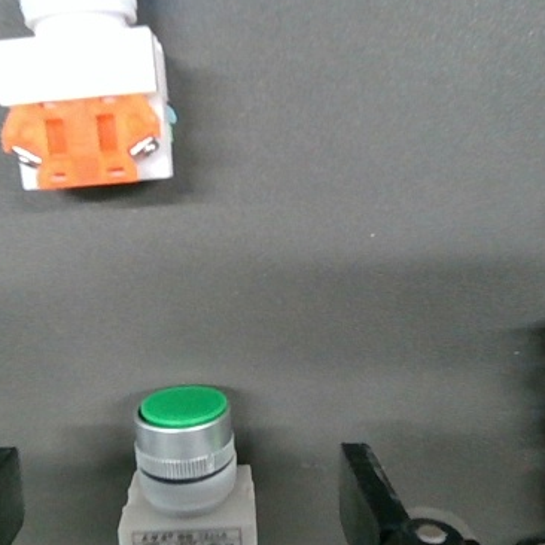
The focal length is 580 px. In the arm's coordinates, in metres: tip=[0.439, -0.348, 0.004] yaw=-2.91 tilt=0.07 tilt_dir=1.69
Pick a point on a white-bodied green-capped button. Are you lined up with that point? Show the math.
White-bodied green-capped button: at (186, 502)
Going straight down, the gripper lands at: (182, 486)
Gap right in the image: about 0.002 m
Gap up in the image: about 0.001 m
Image right, in the arm's axes = (cos(yaw), sin(yaw)) = (cos(-2.91), sin(-2.91)) = (-0.973, -0.230)
Image up, in the arm's axes = (-sin(yaw), cos(yaw)) = (0.230, -0.973)
Move = gap right * image right + gap up * image up = 0.002 * (-0.973, -0.230) + 0.001 * (0.230, -0.973) = (-0.002, -0.001) m
New position = tip + move = (0.439, -0.348) + (-0.002, -0.001) = (0.437, -0.349) m
Distance to move = sqrt((-0.002)^2 + (-0.001)^2) = 0.002 m
Lined up (within 0.02 m)? 0.002 < 0.02, so yes
